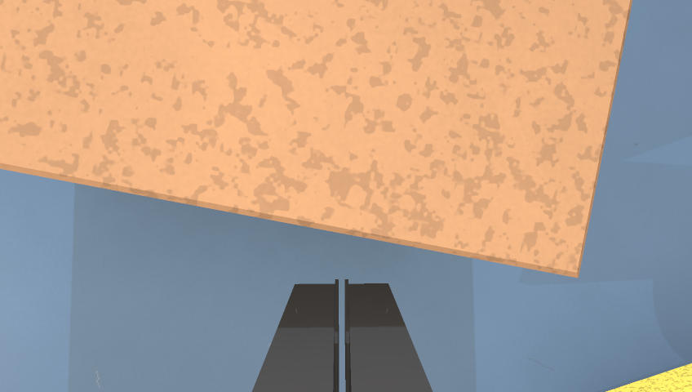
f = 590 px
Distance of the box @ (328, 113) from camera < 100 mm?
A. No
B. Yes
B.
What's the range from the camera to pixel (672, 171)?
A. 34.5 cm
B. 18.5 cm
B.
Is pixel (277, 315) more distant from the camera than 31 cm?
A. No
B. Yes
A.
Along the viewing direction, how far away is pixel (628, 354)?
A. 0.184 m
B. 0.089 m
A.
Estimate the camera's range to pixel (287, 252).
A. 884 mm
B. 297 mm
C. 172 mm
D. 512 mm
C.
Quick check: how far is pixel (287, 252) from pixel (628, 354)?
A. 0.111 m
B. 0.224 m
A.
